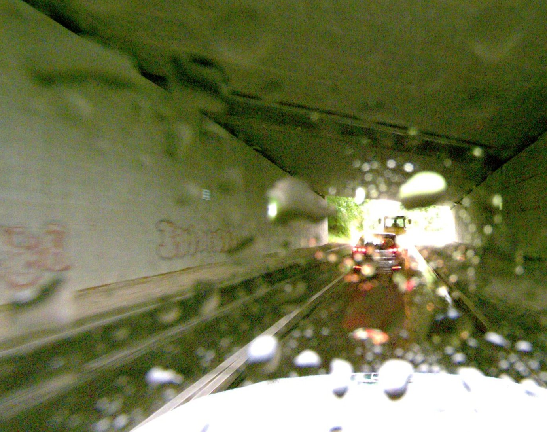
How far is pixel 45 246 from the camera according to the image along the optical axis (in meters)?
10.0

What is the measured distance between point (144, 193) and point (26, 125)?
385 cm

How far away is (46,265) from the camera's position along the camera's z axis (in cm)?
1005

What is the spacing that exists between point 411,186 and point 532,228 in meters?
16.7

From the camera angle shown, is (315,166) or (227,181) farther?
(315,166)

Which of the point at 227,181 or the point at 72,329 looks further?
the point at 227,181

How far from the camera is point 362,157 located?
23.2m

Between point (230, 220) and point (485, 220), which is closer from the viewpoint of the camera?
point (230, 220)

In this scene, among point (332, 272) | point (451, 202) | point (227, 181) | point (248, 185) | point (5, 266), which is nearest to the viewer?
point (5, 266)

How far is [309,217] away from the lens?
3275 cm

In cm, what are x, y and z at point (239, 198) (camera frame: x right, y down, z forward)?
(-139, -82, 1969)

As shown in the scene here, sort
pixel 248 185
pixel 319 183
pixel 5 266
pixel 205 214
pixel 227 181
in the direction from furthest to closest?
pixel 319 183 → pixel 248 185 → pixel 227 181 → pixel 205 214 → pixel 5 266

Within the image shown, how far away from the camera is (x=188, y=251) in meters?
15.3

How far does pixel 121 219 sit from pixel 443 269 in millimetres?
10196

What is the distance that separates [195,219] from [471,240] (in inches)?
983

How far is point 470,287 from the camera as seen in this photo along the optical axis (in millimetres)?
8209

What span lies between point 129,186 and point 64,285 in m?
3.33

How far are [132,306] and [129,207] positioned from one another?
15.5 feet

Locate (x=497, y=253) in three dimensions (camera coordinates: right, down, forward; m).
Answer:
(12.34, 2.02, 18.89)

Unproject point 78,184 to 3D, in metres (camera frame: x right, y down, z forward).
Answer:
(-4.44, -0.73, 10.88)

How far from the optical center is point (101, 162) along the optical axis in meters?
11.6

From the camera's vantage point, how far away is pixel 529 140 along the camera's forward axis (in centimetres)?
1652

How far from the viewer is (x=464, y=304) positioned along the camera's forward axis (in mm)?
6754
